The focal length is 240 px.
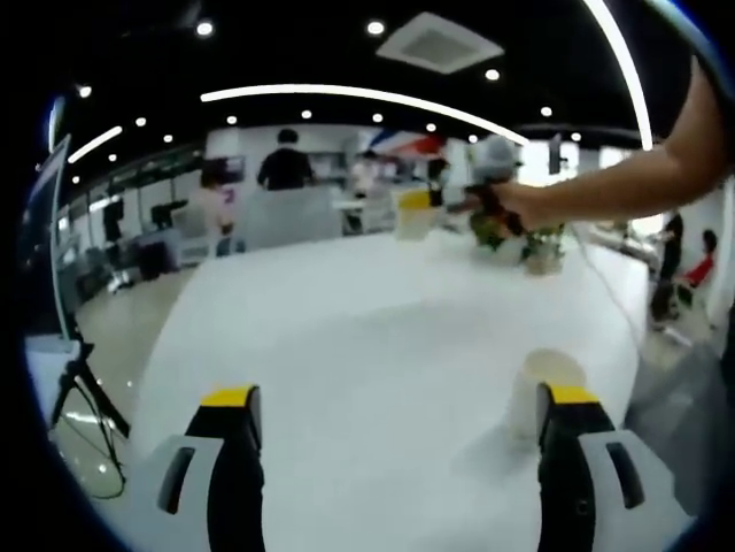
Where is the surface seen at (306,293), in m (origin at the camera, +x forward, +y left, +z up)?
(0.583, 0.215, -0.026)

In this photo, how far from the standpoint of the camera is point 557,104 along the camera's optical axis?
9.021ft

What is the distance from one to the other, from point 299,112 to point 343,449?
18.154 ft

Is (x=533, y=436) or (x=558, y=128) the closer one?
(x=533, y=436)

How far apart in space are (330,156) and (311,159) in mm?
409

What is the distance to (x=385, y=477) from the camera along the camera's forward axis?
18.9cm

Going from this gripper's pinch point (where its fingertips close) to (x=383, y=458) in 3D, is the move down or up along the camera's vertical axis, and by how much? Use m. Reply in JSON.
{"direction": "down", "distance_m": 0.135}

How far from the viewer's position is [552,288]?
0.640 m

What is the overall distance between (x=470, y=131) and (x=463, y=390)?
736.3cm

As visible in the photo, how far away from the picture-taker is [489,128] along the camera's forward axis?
166.25 inches

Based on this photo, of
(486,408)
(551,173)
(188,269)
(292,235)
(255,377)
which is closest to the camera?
(486,408)

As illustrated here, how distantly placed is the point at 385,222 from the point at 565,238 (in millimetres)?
1963

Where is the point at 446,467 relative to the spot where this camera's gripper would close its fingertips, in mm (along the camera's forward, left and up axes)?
(74, -58, -142)

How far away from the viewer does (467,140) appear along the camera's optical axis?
594.0cm

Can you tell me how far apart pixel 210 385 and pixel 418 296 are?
47.7cm

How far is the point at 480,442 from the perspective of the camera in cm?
22.5

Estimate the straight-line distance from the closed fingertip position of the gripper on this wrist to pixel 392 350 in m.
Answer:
0.275

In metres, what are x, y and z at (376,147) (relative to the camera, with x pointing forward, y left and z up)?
(5.050, 0.383, 3.129)

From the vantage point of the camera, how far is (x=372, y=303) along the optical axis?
55.0 centimetres

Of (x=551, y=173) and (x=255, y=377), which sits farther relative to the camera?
(x=551, y=173)

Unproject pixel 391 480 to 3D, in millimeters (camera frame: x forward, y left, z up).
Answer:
(186, 2, -196)

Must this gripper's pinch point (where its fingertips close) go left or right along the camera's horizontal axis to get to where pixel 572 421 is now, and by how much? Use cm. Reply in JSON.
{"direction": "right", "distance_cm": 6.8}

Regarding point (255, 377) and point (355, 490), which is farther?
point (255, 377)

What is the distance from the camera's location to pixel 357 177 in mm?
5063

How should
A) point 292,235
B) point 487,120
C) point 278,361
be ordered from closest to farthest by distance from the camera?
point 278,361
point 292,235
point 487,120

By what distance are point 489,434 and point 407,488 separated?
0.118 metres

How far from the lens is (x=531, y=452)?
0.648 feet
